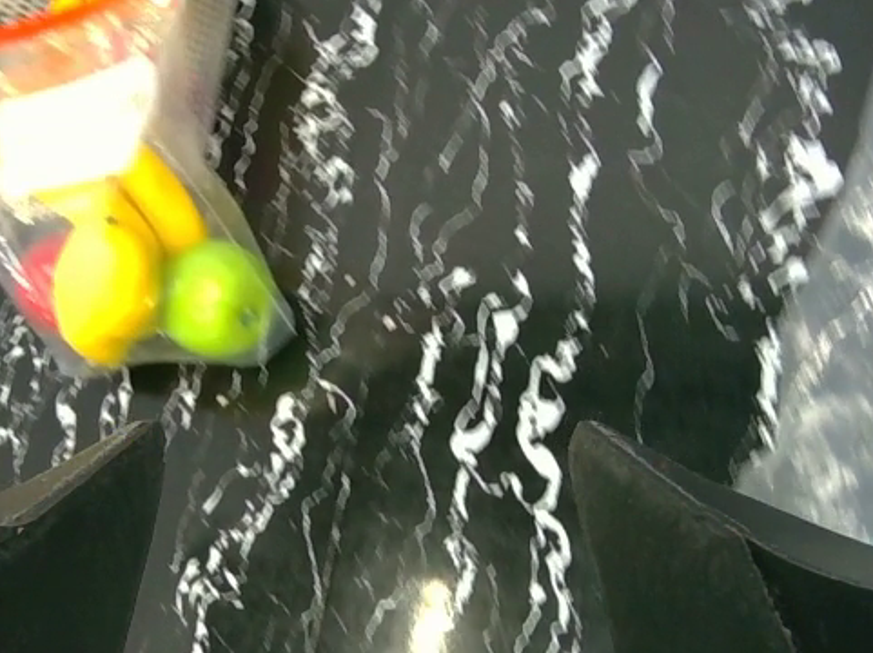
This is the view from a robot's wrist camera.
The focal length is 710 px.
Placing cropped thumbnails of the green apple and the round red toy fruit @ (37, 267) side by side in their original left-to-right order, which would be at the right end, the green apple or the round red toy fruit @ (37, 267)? the green apple
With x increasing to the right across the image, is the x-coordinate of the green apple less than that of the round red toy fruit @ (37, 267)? no
